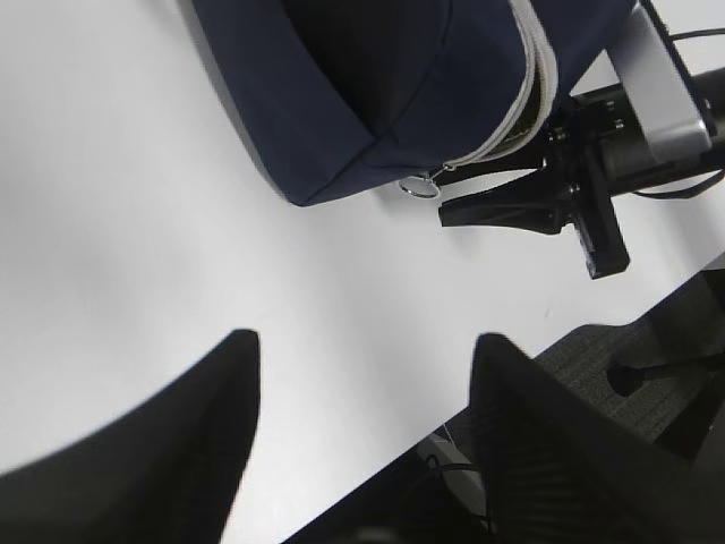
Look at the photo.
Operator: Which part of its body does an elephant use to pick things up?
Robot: An elephant uses its trunk to pick things up.
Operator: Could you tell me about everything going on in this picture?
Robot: A navy fabric item with a pale woven strip and a small metal ring sits at the top of a white surface. A black robotic gripper reaches in from the right, close to the fabric. Two blurry dark fingers are in the foreground, and more dark equipment is visible past the edge of the surface at the lower right.
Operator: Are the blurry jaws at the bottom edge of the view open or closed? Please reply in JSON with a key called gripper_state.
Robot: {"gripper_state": "open"}
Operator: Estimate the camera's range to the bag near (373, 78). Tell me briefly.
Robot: It's roughly 24.4 centimetres from the lens.
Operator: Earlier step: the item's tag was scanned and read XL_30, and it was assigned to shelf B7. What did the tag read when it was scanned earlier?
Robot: XL_30
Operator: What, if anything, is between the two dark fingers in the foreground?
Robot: Nothing, they're empty
